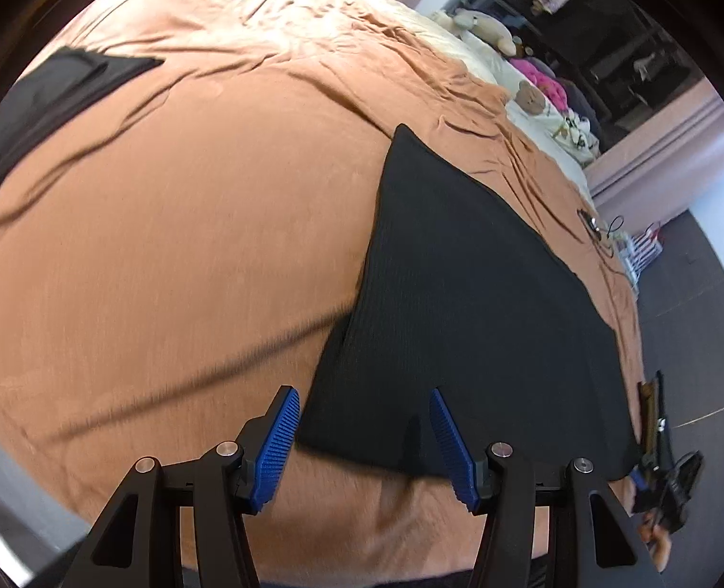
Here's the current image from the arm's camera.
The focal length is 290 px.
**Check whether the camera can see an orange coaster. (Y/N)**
N

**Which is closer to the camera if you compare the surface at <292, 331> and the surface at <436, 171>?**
surface at <292, 331>

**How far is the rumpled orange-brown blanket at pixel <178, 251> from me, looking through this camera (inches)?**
5.1

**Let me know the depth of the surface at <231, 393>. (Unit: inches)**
4.5

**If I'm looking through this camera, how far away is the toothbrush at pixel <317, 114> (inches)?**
toothbrush not found

